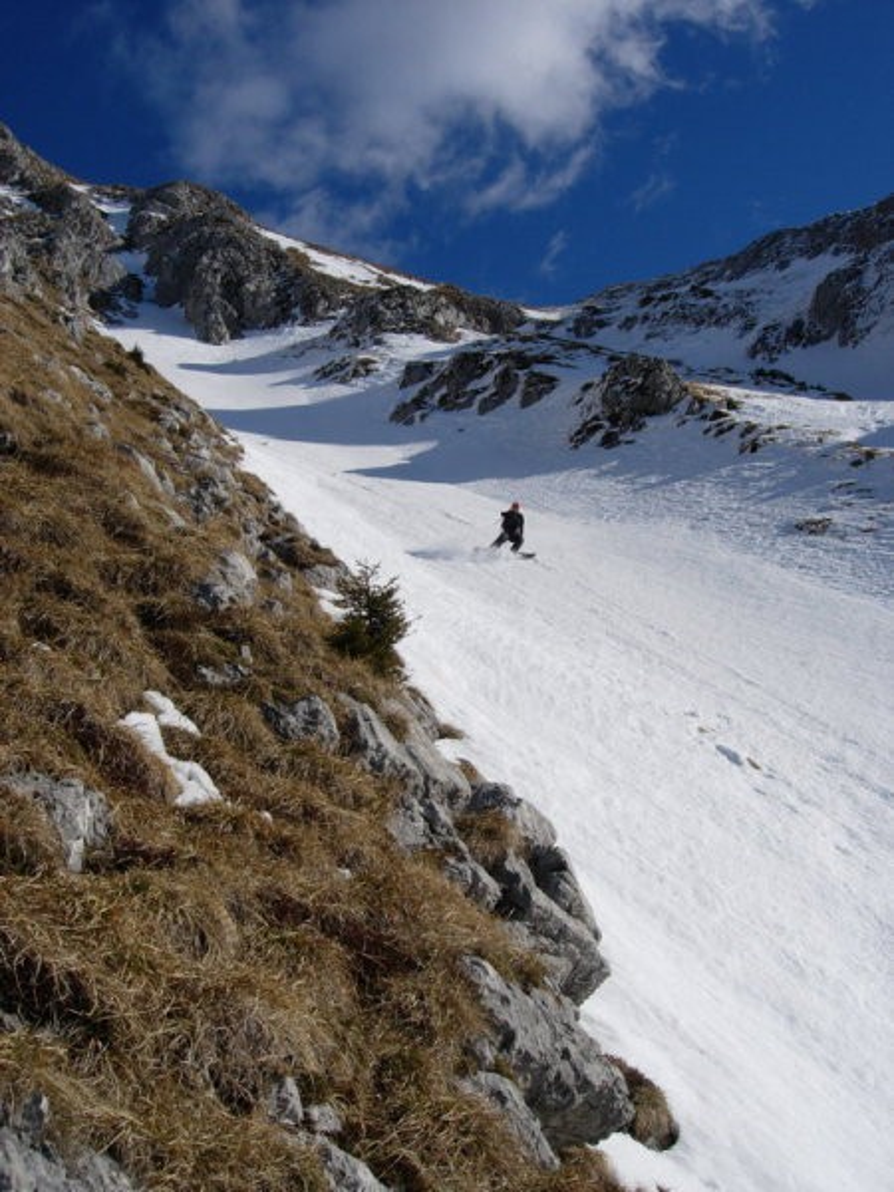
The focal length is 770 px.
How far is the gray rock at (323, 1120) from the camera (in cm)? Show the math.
Edges: (306, 1120), (341, 1120)
Actual size ≈ 19.0 cm
Size in the image = 341 − 306 = 35 px
Distance = focal length × actual size / size in the image = 770 × 19.0 / 35 = 418.0 cm
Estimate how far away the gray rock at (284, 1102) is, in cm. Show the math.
Edges: (288, 1075), (288, 1127)
Actual size ≈ 27.5 cm
Size in the image = 1127 − 1075 = 52 px
Distance = focal length × actual size / size in the image = 770 × 27.5 / 52 = 407.2 cm
